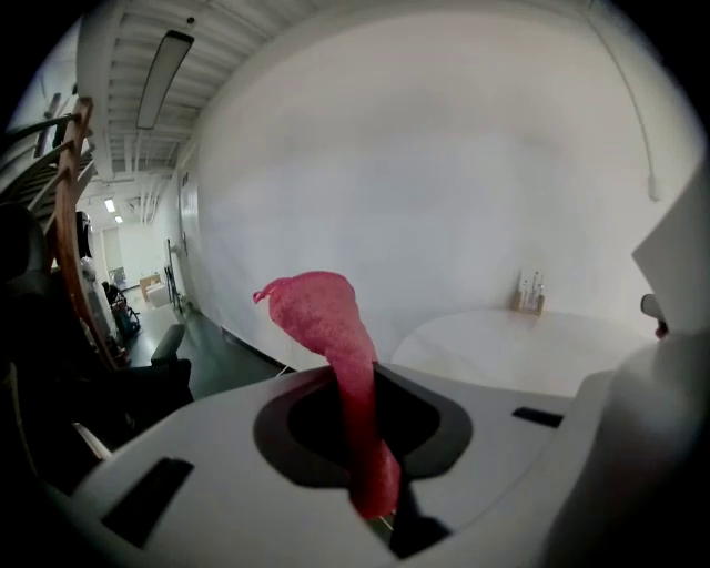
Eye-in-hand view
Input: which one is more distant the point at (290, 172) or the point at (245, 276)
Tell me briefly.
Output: My answer is the point at (245, 276).
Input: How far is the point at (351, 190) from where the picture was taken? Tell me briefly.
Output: It's roughly 56.9 cm from the lens.
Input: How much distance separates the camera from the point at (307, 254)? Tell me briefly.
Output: It's roughly 72.4 cm from the lens.
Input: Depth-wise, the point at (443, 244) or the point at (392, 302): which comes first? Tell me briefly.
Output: Closer: the point at (443, 244)
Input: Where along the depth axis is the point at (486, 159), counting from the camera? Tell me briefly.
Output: 36.2 cm, roughly.
